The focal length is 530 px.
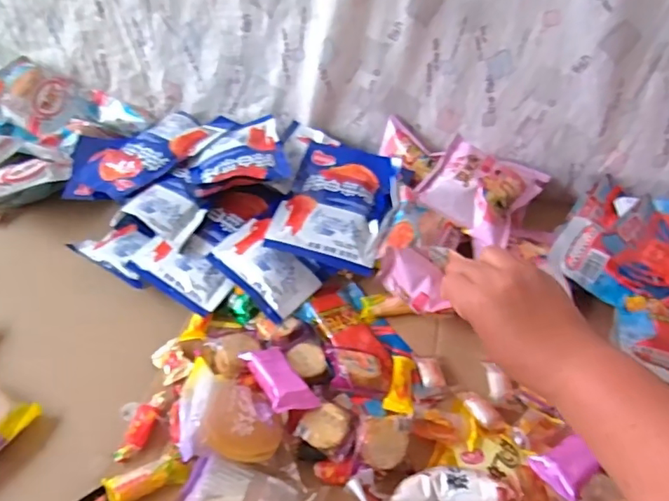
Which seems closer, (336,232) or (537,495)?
(537,495)

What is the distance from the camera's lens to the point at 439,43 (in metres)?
0.596

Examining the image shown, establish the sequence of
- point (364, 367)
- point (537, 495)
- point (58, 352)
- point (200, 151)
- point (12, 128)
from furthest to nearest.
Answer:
point (12, 128) > point (200, 151) > point (58, 352) > point (364, 367) > point (537, 495)

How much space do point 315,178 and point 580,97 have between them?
1.023ft

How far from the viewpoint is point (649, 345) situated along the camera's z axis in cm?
51.9

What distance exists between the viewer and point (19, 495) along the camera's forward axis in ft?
1.498

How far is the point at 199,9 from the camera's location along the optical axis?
0.648 metres

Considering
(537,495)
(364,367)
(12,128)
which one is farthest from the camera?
(12,128)

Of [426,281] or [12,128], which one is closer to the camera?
[426,281]

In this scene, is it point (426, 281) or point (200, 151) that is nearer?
point (426, 281)

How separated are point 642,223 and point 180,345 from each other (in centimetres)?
50.5

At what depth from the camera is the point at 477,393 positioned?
0.515 meters

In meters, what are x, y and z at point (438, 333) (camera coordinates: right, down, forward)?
(0.110, 0.088, 0.562)

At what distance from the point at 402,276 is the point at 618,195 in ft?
1.092

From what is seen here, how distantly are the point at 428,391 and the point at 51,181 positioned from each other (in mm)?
512

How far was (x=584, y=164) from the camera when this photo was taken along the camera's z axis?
64.9 cm

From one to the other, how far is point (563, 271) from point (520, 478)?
9.23 inches

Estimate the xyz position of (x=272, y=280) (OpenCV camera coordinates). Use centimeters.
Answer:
(-6.5, 3.2, 55.7)

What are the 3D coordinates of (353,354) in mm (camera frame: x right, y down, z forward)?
(18, 99, 505)

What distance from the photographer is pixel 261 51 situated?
0.662m

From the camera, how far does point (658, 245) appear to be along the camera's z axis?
0.580 metres

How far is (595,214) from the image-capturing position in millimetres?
642

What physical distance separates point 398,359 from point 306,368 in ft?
0.296
